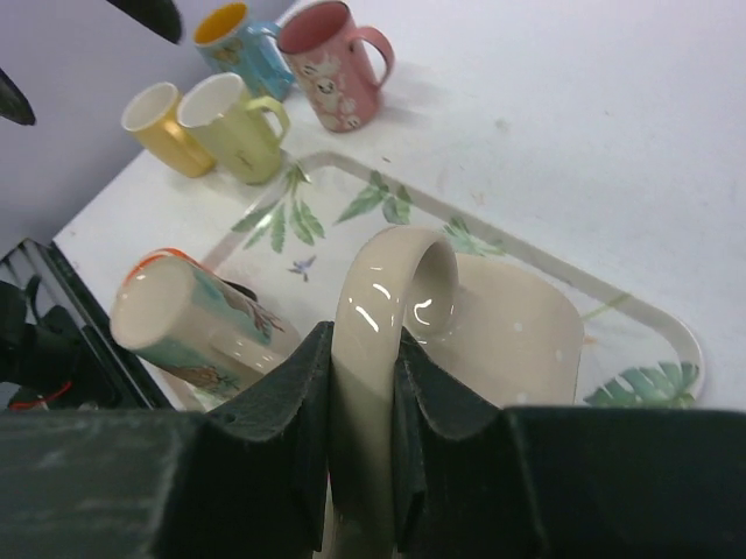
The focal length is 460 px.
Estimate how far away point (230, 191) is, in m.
0.588
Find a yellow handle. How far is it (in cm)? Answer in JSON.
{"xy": [265, 104], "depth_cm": 48.2}
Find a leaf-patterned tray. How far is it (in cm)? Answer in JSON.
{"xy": [296, 241], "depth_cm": 49.8}
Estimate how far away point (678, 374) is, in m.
0.316
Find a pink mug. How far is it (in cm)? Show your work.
Pixel: (343, 61)
Edges: (301, 85), (385, 37)
Size in pixels = √((385 - 301)² + (85 - 37)²) = 97 px
Physical size ≈ 10.7 cm
Depth = focal length × physical size / size in pixels = 460 × 10.7 / 97 = 50.7 cm
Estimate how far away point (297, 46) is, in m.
0.525
